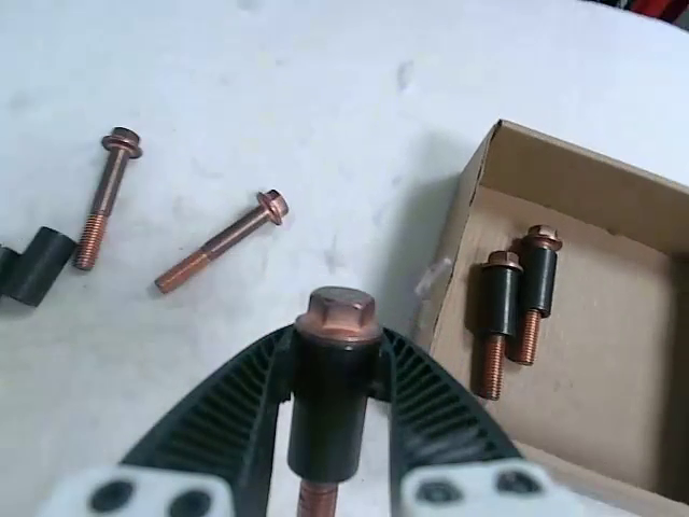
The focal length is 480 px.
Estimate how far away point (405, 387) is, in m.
0.10
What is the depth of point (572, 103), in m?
0.32
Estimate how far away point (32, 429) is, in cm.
20.7
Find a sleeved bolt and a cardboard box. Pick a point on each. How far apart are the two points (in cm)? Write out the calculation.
Sleeved bolt: pixel (336, 393), depth ~ 11.9 cm
Cardboard box: pixel (462, 231), depth ~ 21.6 cm
Gap across the image ~ 6.9 cm
Depth gap = 21.6 - 11.9 = 9.7 cm
Total distance = sqrt(gap across the image**2 + depth gap**2) = sqrt(6.9**2 + 9.7**2) = 11.9 cm
